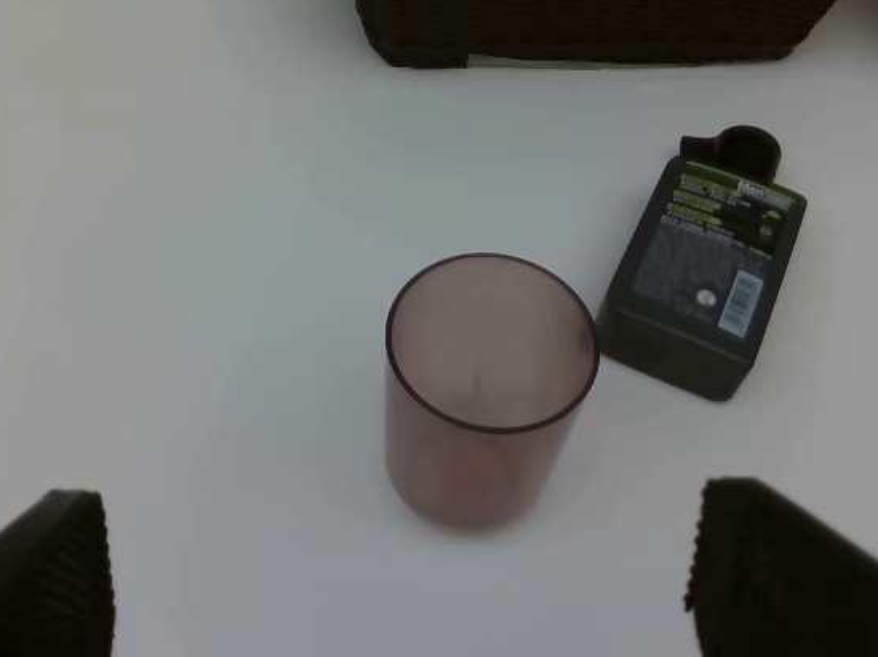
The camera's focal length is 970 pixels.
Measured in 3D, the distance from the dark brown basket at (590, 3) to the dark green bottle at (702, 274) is 6 in.
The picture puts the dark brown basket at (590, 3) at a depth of 18 in.
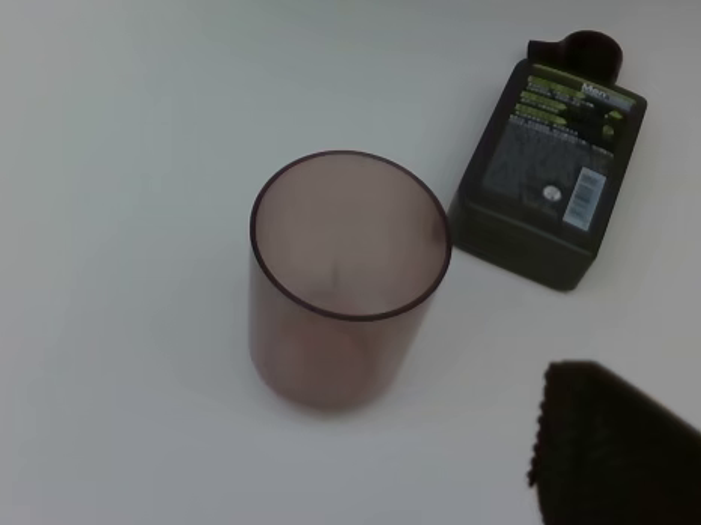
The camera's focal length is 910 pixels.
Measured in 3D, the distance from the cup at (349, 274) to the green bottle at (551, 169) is 4 in.
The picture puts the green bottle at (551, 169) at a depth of 16 in.
